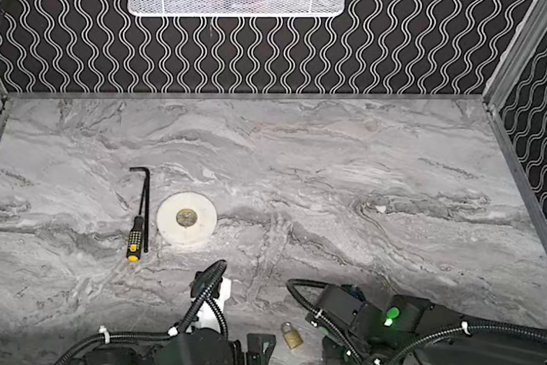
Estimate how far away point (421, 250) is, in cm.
98.0
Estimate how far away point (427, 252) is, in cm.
98.7
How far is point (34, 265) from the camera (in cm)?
95.5
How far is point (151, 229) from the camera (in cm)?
100.5
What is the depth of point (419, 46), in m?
1.160
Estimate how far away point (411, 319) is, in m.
0.610
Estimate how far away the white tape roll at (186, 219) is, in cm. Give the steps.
Endpoints: (166, 199), (206, 239)
True size ≈ 11.3 cm
Size in the image = √((206 − 166)² + (239 − 199)²) = 57 px
Focal length ≈ 520 px
Distance = focal length × true size ÷ size in the image = 520 × 11.3 ÷ 57 = 103.1 cm
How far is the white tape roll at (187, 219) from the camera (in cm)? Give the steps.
Endpoints: (167, 239), (207, 199)
True size ≈ 11.2 cm
Size in the image = √((207 − 167)² + (239 − 199)²) = 57 px
Distance = focal length × true size ÷ size in the image = 520 × 11.2 ÷ 57 = 102.2 cm
